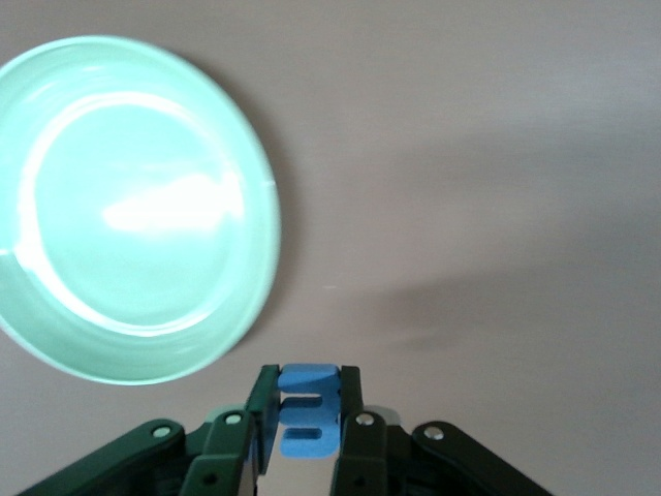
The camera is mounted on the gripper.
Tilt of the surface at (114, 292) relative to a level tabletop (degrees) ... 1 degree
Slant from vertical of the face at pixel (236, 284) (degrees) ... 56 degrees
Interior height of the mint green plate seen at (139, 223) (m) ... 0.023 metres
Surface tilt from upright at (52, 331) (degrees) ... 52 degrees
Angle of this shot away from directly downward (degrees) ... 12 degrees
